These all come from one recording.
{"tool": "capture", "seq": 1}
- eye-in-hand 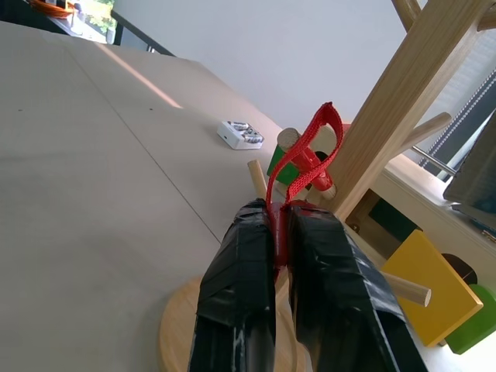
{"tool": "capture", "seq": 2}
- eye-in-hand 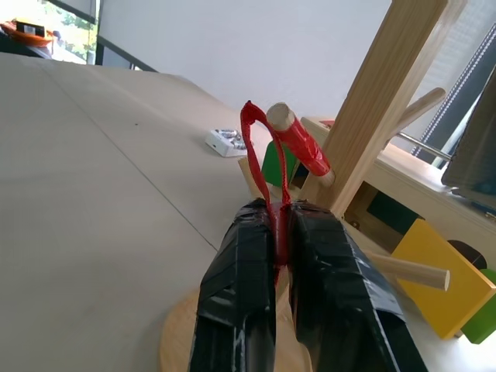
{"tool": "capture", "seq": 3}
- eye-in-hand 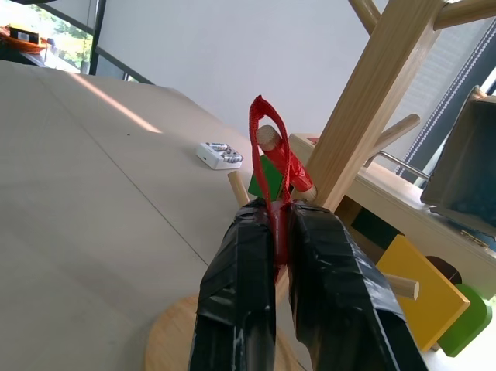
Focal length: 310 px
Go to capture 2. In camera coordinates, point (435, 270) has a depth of 0.145m.
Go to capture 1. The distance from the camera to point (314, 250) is 0.067m.
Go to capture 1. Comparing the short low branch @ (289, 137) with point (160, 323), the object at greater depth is point (160, 323).
